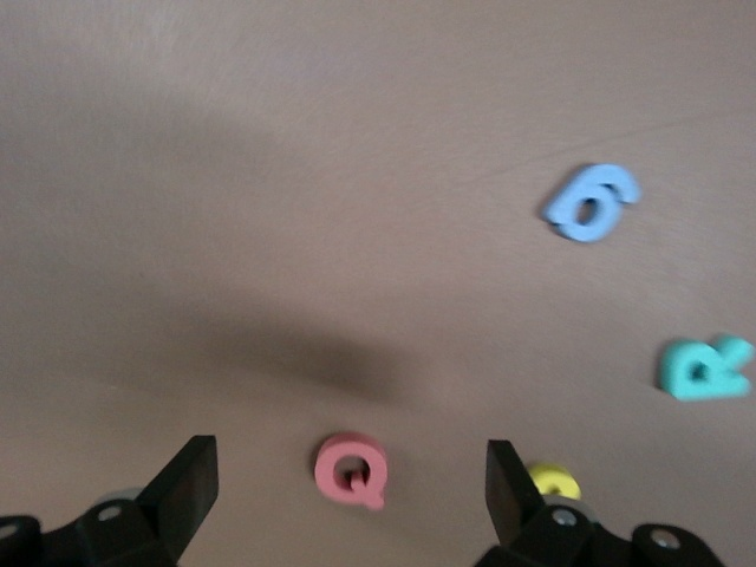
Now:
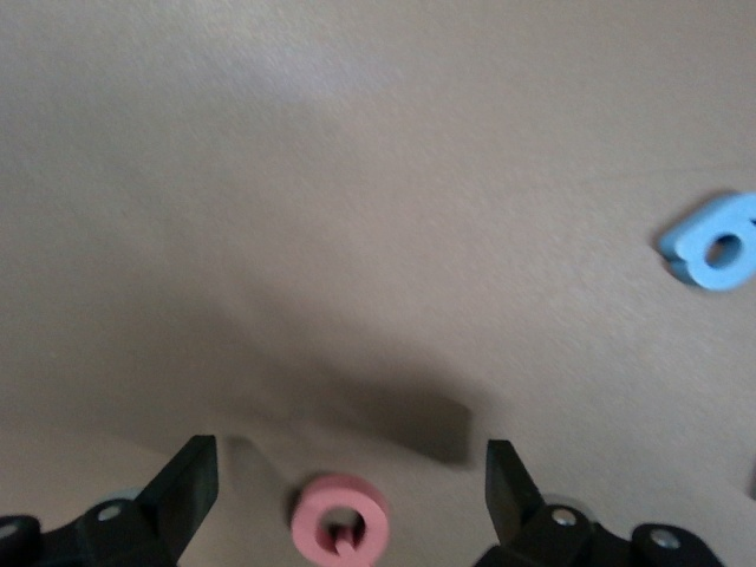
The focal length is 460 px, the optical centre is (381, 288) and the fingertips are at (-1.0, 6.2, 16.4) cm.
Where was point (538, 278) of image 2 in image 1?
[458, 255]
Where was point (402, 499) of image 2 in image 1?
[393, 440]
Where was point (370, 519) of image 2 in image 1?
[372, 462]
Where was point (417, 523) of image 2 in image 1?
[409, 458]
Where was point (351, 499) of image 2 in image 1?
[356, 449]
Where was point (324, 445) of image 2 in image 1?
[327, 414]
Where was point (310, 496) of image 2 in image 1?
[324, 451]
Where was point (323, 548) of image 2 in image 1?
[340, 488]
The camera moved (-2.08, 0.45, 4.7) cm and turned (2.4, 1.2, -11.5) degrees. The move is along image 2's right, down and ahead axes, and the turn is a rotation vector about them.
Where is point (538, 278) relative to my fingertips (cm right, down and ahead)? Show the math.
In image 1: (458, 255)
Lens distortion: small
With the camera's turn undone = (458, 255) rotated by (-2.4, -1.2, 11.5) degrees = (451, 289)
Parallax in x = 451 − 538 = -87 px
Pixels from centre = 451 − 381 = 70 px
Depth = (focal length × move right − pixels from centre × move ahead) / parallax = (460 × (-2.08) − 70 × 4.7) / (-87) = (-956.8 − 329) / (-87) = -1285.8 / (-87) = 14.8 cm
Right of the camera = (x − centre x) × depth / focal length = (538 − 381) × 14.8 / 460 = 5.1 cm
Down from the camera = (y − centre y) × depth / focal length = (278 − 288) × 14.8 / 460 = -0.3 cm
Offset = (right, down, depth) − fingertips = (5.1, -0.3, 14.8) − (-1.0, 6.2, 16.4) = (6.1, -6.5, -1.6) cm
Would the fingertips close on that exact spot? no
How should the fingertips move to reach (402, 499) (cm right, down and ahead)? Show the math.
In image 1: (393, 440)
Lens distortion: small
With the camera's turn undone = (393, 440) rotated by (-2.4, -1.2, 11.5) degrees = (351, 460)
Parallax in x = 351 − 402 = -51 px
Pixels from centre = 351 − 381 = -30 px
Depth = (focal length × move right − pixels from centre × move ahead) / parallax = (460 × (-2.08) − (-30) × 4.7) / (-51) = (-956.8 − (-141)) / (-51) = -815.8 / (-51) = 16.0 cm
Right of the camera = (x − centre x) × depth / focal length = (402 − 381) × 16.0 / 460 = 0.7 cm
Down from the camera = (y − centre y) × depth / focal length = (499 − 288) × 16.0 / 460 = 7.3 cm
Offset = (right, down, depth) − fingertips = (0.7, 7.3, 16.0) − (-1.0, 6.2, 16.4) = (1.7, 1.1, -0.4) cm
Would the fingertips close on that exact spot? maybe
